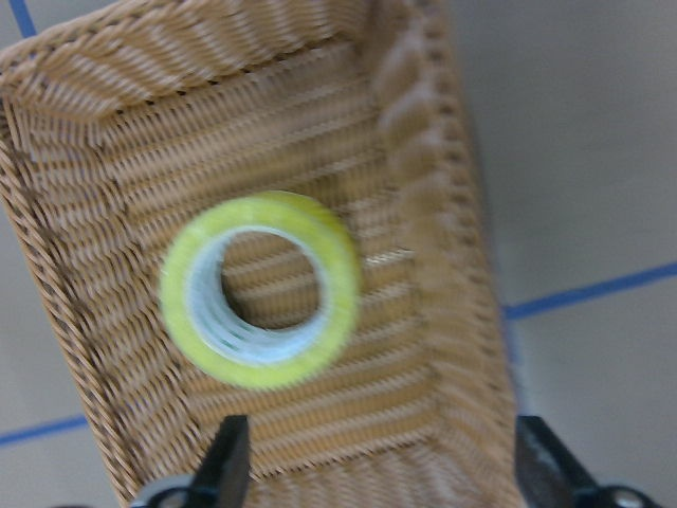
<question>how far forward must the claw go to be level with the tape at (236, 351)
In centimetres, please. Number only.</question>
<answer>12</answer>
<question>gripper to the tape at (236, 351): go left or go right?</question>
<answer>left</answer>
